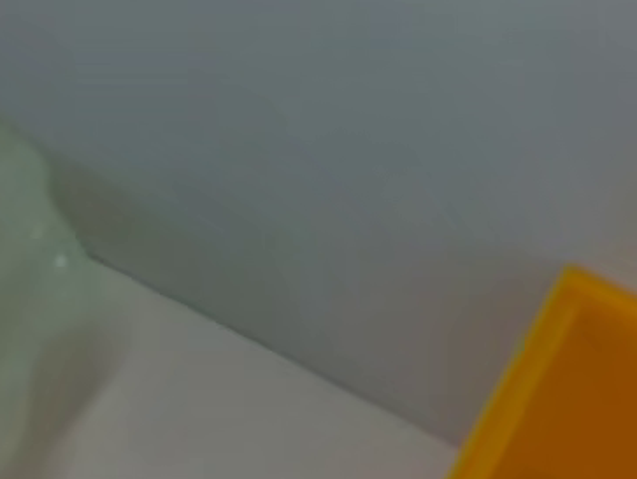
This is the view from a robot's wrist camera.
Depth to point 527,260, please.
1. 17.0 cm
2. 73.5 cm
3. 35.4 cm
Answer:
3
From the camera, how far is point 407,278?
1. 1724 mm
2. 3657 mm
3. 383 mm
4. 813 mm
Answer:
3
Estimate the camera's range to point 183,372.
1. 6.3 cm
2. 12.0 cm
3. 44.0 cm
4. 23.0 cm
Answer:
3
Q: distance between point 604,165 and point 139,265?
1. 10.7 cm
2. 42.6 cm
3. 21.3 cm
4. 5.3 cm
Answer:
3
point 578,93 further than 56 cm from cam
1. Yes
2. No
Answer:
2
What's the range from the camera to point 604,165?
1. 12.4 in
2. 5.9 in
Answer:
1
